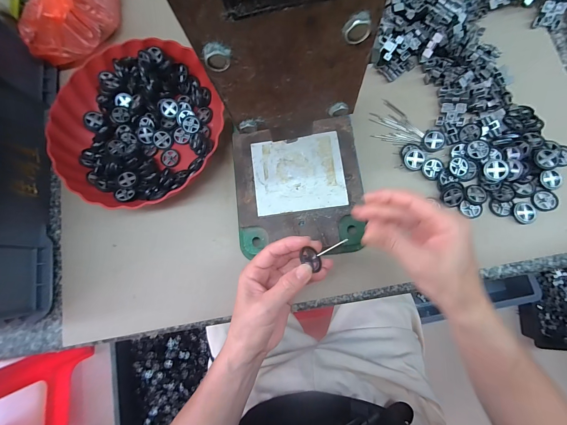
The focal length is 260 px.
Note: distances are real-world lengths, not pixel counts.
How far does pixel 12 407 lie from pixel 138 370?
657 millimetres

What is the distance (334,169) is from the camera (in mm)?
313

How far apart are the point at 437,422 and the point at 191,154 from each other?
1.792ft

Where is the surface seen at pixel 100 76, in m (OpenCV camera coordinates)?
(-0.273, -0.204, 0.395)

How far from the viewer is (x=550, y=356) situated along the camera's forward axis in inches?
33.27

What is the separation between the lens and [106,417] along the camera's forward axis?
39.92 inches

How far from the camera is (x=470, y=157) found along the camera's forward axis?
340mm

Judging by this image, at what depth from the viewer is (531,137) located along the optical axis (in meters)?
0.34

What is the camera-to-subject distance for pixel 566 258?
1.045 feet

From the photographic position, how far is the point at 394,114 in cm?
37.3

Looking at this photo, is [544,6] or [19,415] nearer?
[544,6]

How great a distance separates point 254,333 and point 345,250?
0.492ft

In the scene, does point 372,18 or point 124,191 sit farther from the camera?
point 124,191

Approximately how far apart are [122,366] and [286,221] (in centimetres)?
97.7

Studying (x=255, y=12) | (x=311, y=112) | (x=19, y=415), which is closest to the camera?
(x=255, y=12)

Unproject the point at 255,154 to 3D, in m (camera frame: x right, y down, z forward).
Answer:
(-0.035, -0.072, 0.327)

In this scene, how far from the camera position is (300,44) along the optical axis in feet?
0.36

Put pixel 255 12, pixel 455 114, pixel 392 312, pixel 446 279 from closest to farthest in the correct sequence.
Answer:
pixel 255 12
pixel 446 279
pixel 455 114
pixel 392 312

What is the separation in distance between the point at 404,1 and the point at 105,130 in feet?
1.54

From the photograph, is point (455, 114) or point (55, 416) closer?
point (455, 114)

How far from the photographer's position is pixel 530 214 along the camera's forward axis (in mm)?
321

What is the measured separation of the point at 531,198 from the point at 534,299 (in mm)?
761

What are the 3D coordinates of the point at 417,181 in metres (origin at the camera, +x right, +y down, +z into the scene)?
(0.178, -0.041, 0.351)
